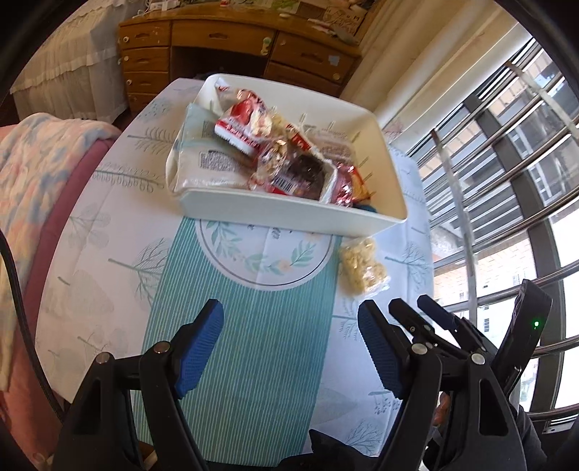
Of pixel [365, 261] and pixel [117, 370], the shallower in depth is pixel [117, 370].
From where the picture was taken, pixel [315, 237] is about 13 in away.
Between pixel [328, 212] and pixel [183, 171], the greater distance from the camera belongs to pixel [328, 212].
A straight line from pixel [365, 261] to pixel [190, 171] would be 10 in long.
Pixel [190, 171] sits 8 in from the camera.
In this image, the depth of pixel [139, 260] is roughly 9 in.
